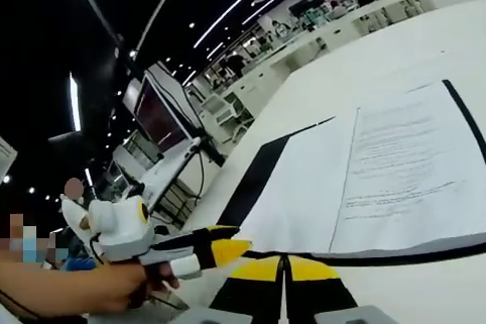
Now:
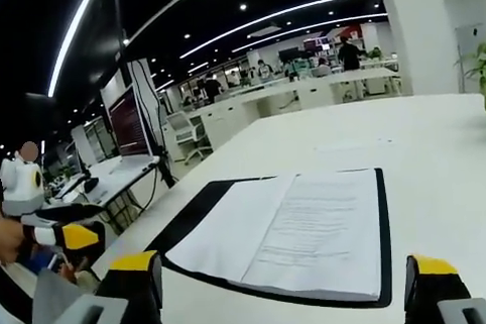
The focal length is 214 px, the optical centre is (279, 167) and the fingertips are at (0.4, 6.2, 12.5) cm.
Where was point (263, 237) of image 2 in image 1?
[343, 188]
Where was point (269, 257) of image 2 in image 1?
[357, 212]
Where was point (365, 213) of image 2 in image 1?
[454, 129]
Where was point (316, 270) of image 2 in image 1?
[422, 213]
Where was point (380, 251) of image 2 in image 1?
out of view
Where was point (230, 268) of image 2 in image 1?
[312, 238]
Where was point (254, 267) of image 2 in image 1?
[342, 229]
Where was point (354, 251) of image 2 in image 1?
[460, 179]
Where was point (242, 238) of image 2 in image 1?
[317, 196]
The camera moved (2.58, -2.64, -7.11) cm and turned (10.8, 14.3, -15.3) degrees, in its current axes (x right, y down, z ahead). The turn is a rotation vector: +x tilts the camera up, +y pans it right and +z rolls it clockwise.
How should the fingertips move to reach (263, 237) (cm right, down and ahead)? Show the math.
Match in image 1: (343, 188)
Lens distortion: too large to triangulate
Depth ~ 34.5 cm
Right of the camera ~ -2.6 cm
Down from the camera ~ 11.9 cm
From the fingertips = (right, down, depth) - fingertips = (-2.6, 11.9, 34.5) - (0.4, 6.2, 12.5) = (-3.0, 5.7, 22.0) cm
Between the fingers? no
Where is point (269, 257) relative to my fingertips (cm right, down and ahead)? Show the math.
Match in image 1: (357, 212)
Lens distortion: too large to triangulate
Depth ~ 29.8 cm
Right of the camera ~ -1.4 cm
Down from the camera ~ 13.5 cm
From the fingertips = (right, down, depth) - fingertips = (-1.4, 13.5, 29.8) - (0.4, 6.2, 12.5) = (-1.8, 7.3, 17.3) cm
Between the fingers? no
